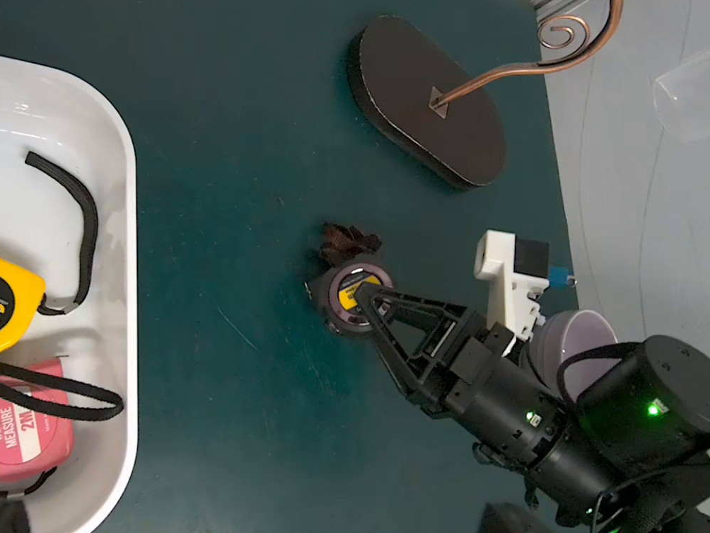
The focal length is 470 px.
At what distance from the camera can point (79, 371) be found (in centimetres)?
28.0

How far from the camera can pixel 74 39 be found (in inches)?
12.16

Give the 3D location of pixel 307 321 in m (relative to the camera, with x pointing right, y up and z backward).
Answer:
(-0.043, -0.043, -0.401)

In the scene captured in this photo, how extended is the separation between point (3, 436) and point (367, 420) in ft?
0.93

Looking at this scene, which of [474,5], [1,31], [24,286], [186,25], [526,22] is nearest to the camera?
[24,286]

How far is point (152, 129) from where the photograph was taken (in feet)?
1.11

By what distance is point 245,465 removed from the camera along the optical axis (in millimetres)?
348

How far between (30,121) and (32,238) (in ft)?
0.23

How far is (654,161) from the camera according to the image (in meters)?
0.65

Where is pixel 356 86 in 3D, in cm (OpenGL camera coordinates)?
(-0.3, 16.1, -46.5)

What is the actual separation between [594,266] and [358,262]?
411 mm

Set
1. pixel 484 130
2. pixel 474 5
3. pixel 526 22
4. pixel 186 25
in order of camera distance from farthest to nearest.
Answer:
pixel 526 22, pixel 474 5, pixel 484 130, pixel 186 25

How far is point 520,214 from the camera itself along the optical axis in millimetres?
616

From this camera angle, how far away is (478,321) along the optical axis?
35.9 centimetres

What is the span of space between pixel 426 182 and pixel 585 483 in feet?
0.95

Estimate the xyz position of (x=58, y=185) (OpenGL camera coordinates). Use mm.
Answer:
(-201, 52, -289)

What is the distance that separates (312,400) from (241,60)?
0.908 feet

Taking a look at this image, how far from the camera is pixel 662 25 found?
2.128ft

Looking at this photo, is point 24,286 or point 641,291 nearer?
point 24,286

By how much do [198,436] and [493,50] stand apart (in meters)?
0.55

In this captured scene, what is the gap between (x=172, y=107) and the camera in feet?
1.15

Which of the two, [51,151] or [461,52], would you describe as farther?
[461,52]

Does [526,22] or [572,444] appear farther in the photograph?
[526,22]
